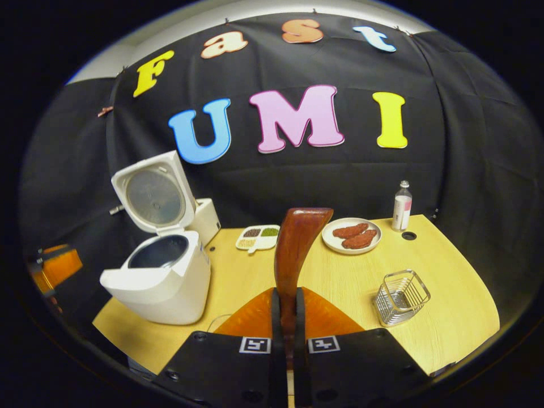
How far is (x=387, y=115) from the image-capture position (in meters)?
0.580

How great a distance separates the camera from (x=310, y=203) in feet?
2.575

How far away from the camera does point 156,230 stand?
1.577ft

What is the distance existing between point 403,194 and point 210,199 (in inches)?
29.34

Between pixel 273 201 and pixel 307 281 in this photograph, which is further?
pixel 273 201

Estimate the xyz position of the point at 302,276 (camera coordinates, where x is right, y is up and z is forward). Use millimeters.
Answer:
(79, -217, 442)

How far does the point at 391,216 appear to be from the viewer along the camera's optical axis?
2.444 feet

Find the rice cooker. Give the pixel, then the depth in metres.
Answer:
[161, 272], 0.262 metres

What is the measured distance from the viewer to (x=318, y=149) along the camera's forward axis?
2.270ft

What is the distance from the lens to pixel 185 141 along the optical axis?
2.403ft

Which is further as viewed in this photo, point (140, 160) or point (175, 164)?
point (140, 160)

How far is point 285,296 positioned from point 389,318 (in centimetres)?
28.0

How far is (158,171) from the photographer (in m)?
0.395

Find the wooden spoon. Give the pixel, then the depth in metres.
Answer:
[294,249], 0.102 metres

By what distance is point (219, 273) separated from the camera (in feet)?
1.664

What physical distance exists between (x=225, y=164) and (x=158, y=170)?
15.53 inches

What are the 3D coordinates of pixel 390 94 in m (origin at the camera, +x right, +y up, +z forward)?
(0.514, 0.565, 0.535)

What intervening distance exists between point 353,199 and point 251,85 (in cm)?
72.4

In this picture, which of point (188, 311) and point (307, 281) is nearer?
point (188, 311)
